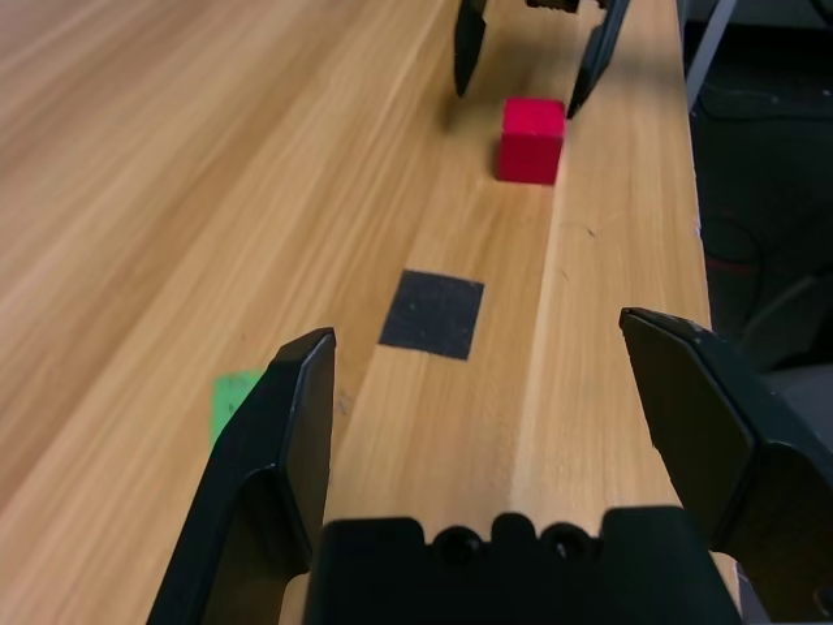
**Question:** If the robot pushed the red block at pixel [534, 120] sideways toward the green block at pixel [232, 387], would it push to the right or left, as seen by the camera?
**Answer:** Left.

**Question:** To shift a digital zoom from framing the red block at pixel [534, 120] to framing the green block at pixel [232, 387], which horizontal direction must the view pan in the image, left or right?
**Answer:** Left.

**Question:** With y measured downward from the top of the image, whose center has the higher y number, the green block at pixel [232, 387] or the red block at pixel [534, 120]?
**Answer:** The green block.

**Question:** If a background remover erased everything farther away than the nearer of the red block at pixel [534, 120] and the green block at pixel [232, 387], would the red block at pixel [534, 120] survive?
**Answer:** No.

